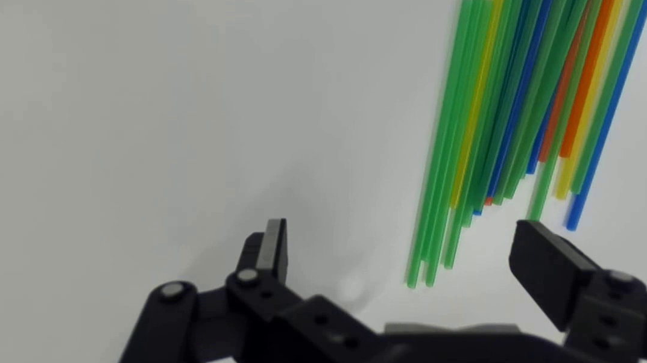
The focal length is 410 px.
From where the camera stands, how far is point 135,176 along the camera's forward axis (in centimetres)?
31.6

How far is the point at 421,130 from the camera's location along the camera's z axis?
1.118ft

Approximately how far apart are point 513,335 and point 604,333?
1.8 cm

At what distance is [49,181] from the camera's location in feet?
1.010

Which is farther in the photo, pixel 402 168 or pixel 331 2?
pixel 402 168

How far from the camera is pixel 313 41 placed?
0.303 m

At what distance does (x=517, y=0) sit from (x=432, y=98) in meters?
0.093

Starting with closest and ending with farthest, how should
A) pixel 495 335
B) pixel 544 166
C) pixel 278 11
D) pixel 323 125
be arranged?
pixel 495 335, pixel 278 11, pixel 323 125, pixel 544 166

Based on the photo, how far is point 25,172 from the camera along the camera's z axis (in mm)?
303

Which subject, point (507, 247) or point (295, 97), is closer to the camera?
point (295, 97)

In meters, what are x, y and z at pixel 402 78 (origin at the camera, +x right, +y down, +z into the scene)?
(0.061, -0.080, 0.323)

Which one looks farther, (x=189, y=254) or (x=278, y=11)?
(x=189, y=254)

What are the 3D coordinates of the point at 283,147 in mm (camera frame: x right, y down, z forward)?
(-32, -27, 327)

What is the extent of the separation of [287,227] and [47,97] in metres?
0.202

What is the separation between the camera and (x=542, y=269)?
139 millimetres

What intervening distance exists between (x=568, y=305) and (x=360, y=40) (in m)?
0.236

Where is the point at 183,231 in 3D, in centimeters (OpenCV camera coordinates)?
(-11.5, 4.1, 33.8)

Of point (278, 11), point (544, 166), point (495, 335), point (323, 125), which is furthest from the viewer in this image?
point (544, 166)

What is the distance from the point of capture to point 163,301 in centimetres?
10.2

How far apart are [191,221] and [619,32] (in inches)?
14.83

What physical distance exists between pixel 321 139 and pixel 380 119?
0.050 meters

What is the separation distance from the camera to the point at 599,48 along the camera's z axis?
1.106 feet

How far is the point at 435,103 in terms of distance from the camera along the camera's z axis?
0.335 metres
